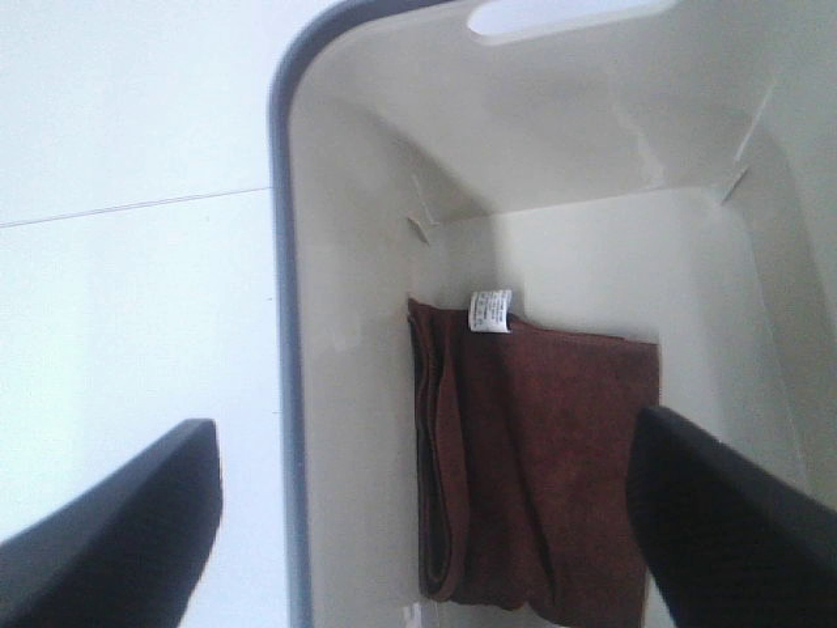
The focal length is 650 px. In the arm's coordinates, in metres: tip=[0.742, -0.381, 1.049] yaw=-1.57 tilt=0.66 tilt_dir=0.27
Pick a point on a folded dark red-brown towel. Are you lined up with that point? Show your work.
Folded dark red-brown towel: pixel (536, 458)
Going straight down, the gripper lands at: (503, 467)
Error right in the picture ≈ 0.019 m
Error up in the picture ≈ 0.005 m
Picture right, in the arm's axes = (cos(yaw), sin(yaw)) = (cos(-1.57), sin(-1.57)) = (0.001, -1.000)
Picture up, in the arm's axes = (-sin(yaw), cos(yaw)) = (1.000, 0.001)
Move = error right × picture right + error up × picture up = 0.019 × (0.001, -1.000) + 0.005 × (1.000, 0.001) = (0.005, -0.019) m
Goal = tip + move = (0.742, -0.381) + (0.005, -0.019) = (0.747, -0.400) m
Length of the move = √(0.005² + (-0.019)²) = 0.01965 m
Lined up (within 0.02 m)? 0.01965 < 0.02, so yes
